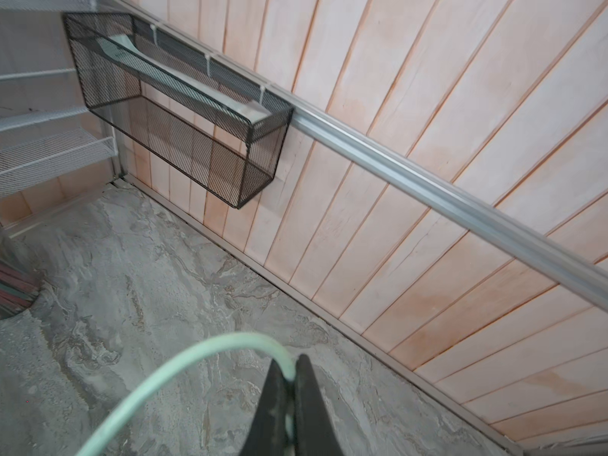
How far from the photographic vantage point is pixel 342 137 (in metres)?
0.377

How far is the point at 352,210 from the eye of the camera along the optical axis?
487 mm

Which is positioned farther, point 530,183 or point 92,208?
point 92,208

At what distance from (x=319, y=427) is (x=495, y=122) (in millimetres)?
403

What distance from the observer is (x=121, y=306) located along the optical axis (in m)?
0.474

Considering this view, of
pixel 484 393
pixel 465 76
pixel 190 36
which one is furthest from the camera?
pixel 484 393

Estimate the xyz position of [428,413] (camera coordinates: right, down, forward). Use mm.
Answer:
(255, 360, 553)

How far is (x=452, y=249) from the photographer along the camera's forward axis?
0.447 m

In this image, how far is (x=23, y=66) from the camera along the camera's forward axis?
0.414 metres

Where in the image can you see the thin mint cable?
(178, 363)

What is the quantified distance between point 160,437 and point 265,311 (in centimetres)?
25.9

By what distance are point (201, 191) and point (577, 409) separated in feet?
2.801

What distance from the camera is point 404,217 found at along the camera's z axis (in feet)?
1.482

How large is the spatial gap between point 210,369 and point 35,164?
448mm

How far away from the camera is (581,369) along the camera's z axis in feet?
1.499

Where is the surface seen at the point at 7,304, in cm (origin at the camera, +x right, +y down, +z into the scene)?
(-48.7, 11.9, 39.0)

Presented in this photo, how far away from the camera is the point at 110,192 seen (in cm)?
62.7

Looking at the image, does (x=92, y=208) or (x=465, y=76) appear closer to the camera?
(x=465, y=76)
